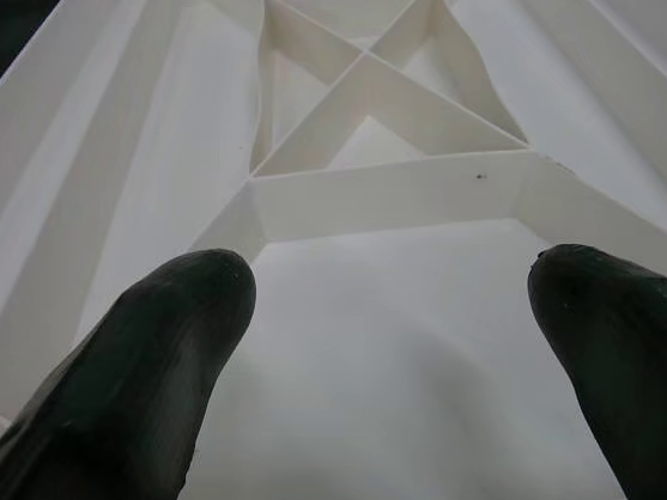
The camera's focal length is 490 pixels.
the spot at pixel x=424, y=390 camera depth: 130 millimetres
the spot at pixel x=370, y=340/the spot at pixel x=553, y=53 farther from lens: the spot at pixel x=553, y=53
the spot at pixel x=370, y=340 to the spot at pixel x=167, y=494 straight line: 82 millimetres
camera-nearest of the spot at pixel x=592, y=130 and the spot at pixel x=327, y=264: the spot at pixel x=327, y=264
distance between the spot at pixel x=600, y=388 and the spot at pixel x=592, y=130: 140 millimetres
